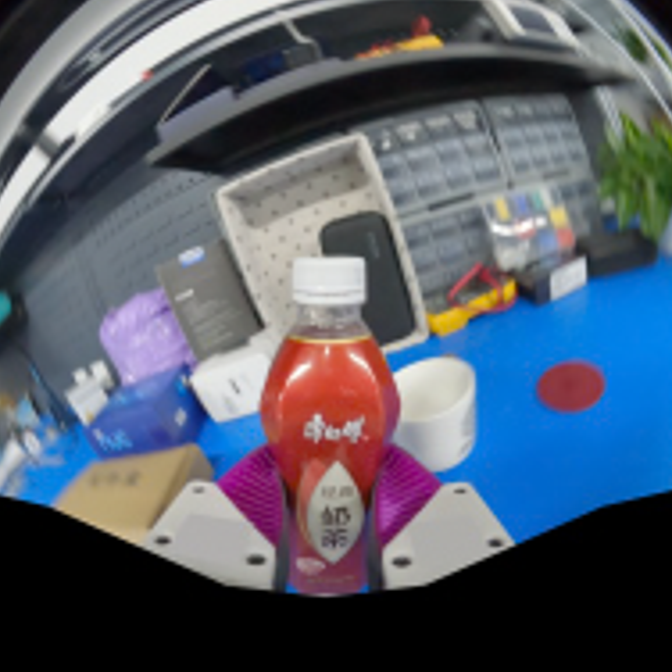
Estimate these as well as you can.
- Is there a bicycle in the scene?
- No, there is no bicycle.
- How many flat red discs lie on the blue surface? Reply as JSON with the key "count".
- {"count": 1}
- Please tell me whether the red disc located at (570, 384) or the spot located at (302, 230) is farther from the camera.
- The spot located at (302, 230)
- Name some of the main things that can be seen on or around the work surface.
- Bottle, white cup, red disc, boxes, perforated basket, green plant
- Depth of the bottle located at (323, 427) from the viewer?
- 4.0 inches
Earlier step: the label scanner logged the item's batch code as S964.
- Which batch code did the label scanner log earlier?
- The label scanner logged batch code S964.
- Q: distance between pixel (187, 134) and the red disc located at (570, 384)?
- 23.5 inches
